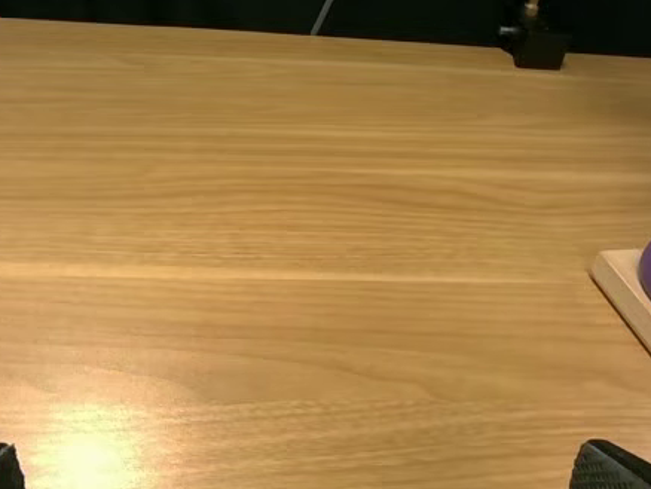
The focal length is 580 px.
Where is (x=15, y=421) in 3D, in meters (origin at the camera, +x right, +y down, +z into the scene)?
(-0.127, 0.072, 0.226)

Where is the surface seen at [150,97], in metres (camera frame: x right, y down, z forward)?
(-0.137, -0.115, 0.454)

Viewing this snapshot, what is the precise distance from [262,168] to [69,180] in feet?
0.406

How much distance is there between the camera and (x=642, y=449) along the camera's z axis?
0.834 ft

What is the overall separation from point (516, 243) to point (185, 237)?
0.651 feet

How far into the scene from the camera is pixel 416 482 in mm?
228

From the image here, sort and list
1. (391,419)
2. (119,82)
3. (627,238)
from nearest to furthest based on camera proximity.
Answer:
(391,419)
(627,238)
(119,82)

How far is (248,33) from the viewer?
1.892 feet

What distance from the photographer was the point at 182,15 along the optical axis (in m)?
0.582

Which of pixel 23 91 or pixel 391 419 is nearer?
pixel 391 419

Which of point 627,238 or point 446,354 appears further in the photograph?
point 627,238

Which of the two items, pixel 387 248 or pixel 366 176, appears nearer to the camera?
pixel 387 248

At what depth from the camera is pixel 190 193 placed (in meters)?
0.362

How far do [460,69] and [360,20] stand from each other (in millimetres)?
117

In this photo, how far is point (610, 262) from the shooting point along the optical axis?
0.325 meters

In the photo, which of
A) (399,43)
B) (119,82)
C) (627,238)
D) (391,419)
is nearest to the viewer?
(391,419)

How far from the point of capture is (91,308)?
0.914 ft

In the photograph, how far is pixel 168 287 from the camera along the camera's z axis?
0.971ft

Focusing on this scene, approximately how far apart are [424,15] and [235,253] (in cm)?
40.0

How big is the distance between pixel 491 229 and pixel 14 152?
31.4 cm

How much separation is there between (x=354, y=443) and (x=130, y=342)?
0.370 feet

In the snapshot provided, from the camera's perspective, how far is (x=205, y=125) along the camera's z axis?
43.0 centimetres

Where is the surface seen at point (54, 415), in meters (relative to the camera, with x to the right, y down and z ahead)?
(-0.112, 0.071, 0.231)
